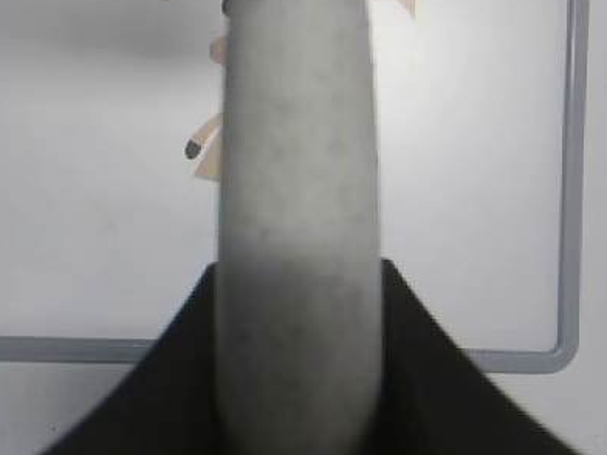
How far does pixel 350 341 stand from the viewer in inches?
3.54

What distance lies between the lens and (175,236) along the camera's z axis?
0.847 feet

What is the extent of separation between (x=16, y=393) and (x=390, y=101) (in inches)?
6.35

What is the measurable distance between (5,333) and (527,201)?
0.182 metres

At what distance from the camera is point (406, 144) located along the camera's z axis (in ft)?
0.861

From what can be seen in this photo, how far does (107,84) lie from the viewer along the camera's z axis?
0.254m

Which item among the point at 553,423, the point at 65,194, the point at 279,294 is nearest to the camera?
the point at 279,294

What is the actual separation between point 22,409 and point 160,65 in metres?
0.125

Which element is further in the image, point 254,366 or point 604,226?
point 604,226

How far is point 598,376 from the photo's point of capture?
27.6 cm

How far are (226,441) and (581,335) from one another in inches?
8.35

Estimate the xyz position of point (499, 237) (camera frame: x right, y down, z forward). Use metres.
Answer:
(0.069, 0.003, 0.266)

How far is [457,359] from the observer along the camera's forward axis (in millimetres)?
92

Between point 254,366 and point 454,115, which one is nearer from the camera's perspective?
point 254,366

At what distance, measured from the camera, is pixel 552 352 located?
27.0 centimetres

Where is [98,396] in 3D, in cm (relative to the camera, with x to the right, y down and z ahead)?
(-7.0, 5.7, 26.4)

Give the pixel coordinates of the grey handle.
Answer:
(291, 136)

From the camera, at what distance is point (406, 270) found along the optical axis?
0.265 metres
